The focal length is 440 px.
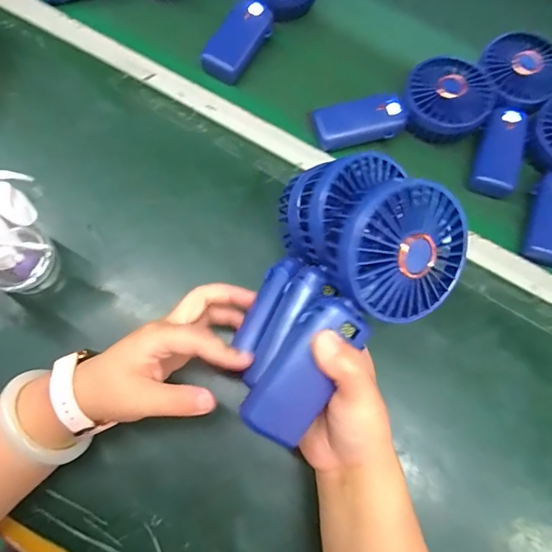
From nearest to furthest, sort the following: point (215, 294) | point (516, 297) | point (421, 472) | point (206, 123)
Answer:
point (215, 294) → point (421, 472) → point (516, 297) → point (206, 123)

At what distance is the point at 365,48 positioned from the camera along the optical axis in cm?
55.9

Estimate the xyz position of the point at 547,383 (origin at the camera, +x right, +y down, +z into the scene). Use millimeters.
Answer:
(240, 95, 383)

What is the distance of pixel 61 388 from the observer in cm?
31.4

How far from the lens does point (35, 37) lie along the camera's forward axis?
471 mm

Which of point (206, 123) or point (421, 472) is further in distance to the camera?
point (206, 123)

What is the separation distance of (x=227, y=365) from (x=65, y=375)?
0.414ft

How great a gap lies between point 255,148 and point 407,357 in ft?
0.83

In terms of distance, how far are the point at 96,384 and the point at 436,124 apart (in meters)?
0.39

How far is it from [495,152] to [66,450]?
0.48 meters

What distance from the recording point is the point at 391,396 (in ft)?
1.28

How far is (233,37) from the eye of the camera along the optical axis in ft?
1.57

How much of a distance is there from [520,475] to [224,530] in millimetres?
253

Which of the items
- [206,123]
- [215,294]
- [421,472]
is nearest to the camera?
[215,294]

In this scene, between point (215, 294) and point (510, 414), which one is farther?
point (510, 414)

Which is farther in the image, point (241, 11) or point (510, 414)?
point (241, 11)

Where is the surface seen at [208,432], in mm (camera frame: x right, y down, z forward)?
(-60, 139, 385)

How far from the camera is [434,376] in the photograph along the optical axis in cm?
38.8

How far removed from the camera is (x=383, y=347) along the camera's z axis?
0.40 meters

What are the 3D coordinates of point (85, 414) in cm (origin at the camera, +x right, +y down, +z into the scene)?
(-13.5, 9.9, 31.1)

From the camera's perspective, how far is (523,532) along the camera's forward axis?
353mm

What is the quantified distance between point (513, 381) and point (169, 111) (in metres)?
0.42

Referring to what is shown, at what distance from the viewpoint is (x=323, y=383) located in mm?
271
